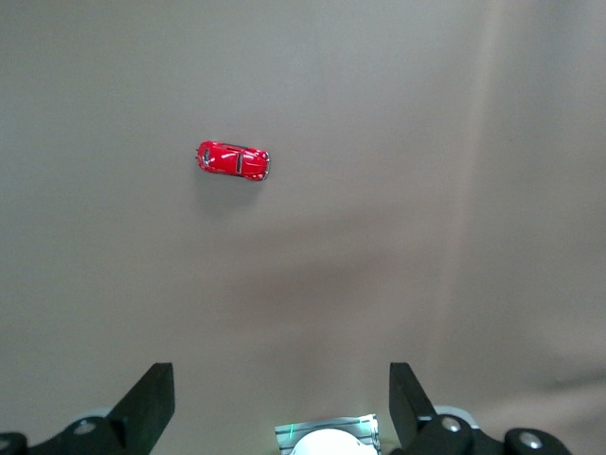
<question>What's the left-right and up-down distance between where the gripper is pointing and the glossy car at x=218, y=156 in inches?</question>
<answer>4.7 in to the left, 5.5 in up</answer>
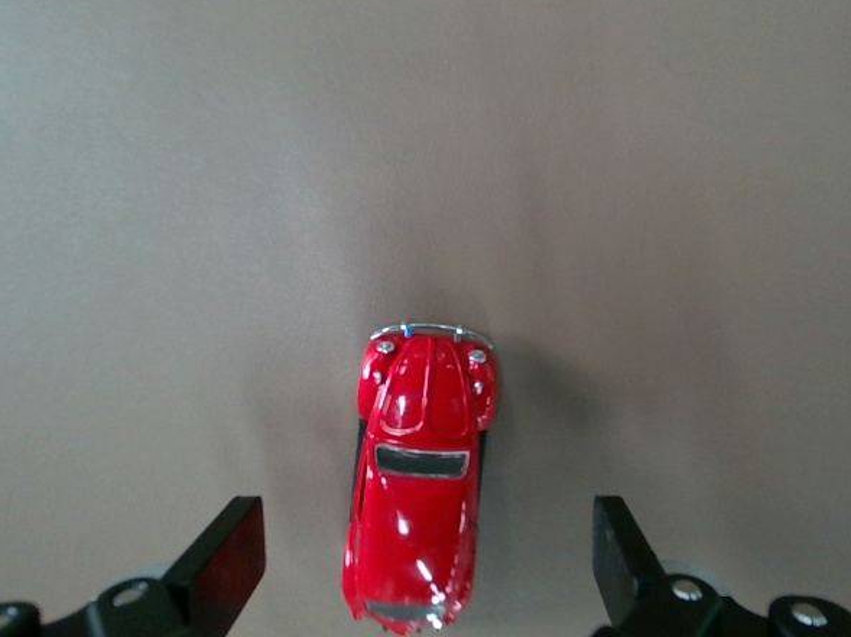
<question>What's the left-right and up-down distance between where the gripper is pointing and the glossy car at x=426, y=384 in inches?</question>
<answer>0.1 in to the left, 1.2 in up</answer>
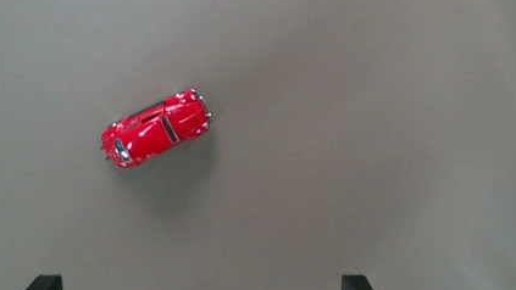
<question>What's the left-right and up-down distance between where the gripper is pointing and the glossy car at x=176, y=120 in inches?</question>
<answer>1.8 in to the left, 0.9 in up</answer>
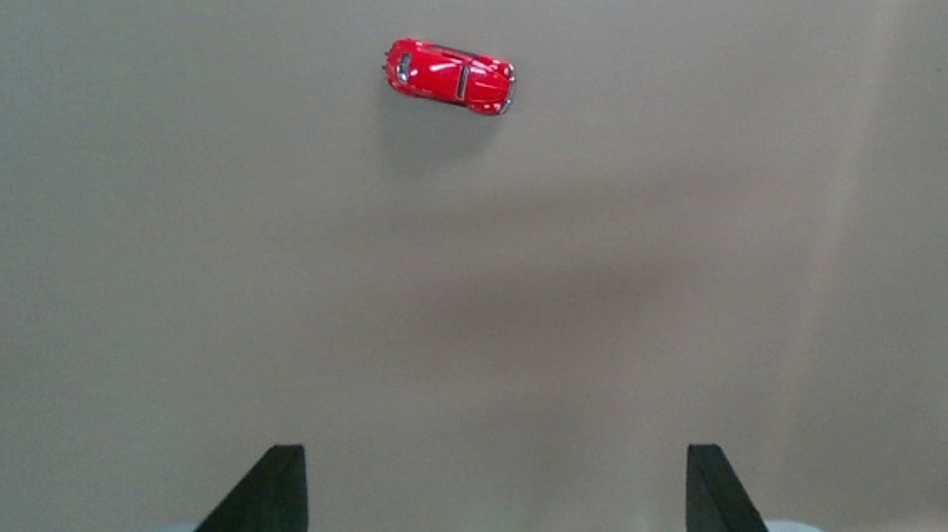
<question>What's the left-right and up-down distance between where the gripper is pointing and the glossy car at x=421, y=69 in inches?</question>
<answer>3.5 in to the left, 5.9 in up</answer>
